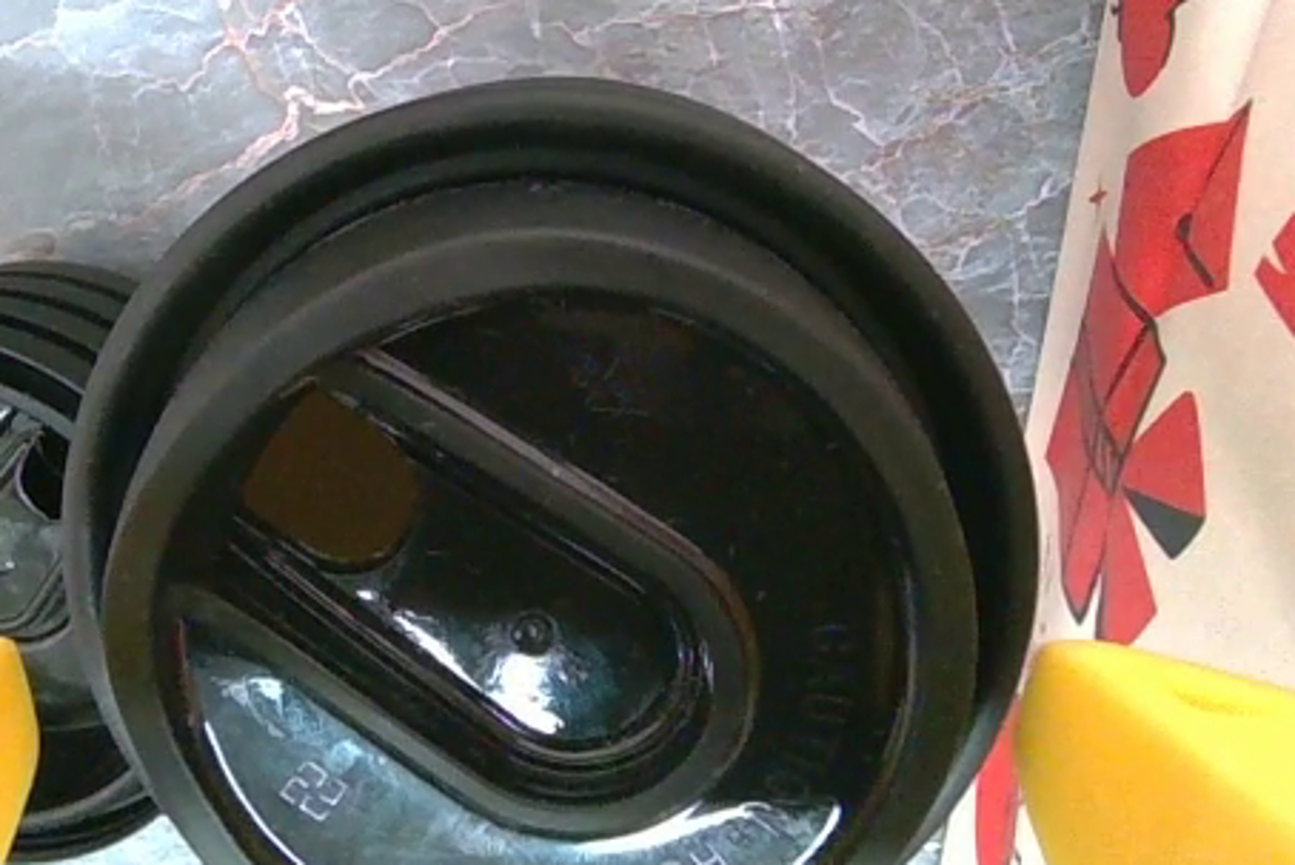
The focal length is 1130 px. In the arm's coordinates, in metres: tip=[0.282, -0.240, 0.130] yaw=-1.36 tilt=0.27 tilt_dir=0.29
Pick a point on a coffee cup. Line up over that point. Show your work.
Coffee cup: pixel (549, 501)
Spot straight below the gripper: (520, 671)
Gap right in the image ≈ 0.003 m
Gap up in the image ≈ 0.018 m
Image right, in the arm's axes = (cos(yaw), sin(yaw)) = (cos(-1.36), sin(-1.36)) = (0.209, -0.978)
Image up, in the arm's axes = (-sin(yaw), cos(yaw)) = (0.978, 0.209)
Move = gap right × image right + gap up × image up = 0.003 × (0.209, -0.978) + 0.018 × (0.978, 0.209) = (0.018, 0.001) m
New position = tip + move = (0.282, -0.240) + (0.018, 0.001) = (0.300, -0.239) m
Distance to move = √(0.018² + 0.001²) = 0.018 m
Lined up before moving (within 0.02 m)? 0.018 < 0.02, so yes
